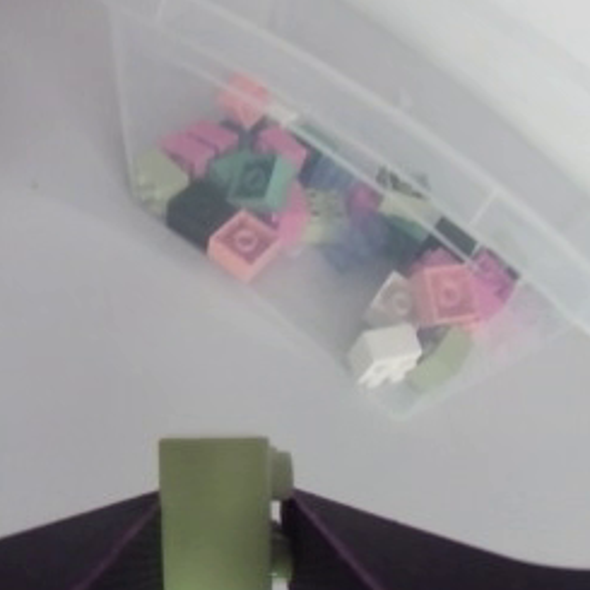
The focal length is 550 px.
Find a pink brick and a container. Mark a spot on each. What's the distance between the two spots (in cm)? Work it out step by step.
Pink brick: pixel (244, 242), depth ≈ 29.7 cm
Container: pixel (388, 157), depth ≈ 16.4 cm
Gap across the image ≈ 4.5 cm
Depth gap = 29.7 − 16.4 = 13.3 cm
Distance = √(gap across the image² + depth gap²) = √(4.5² + 13.3²) = 14.0 cm
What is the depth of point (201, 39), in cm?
18.1
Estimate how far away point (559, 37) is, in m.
0.398
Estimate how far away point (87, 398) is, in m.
0.287
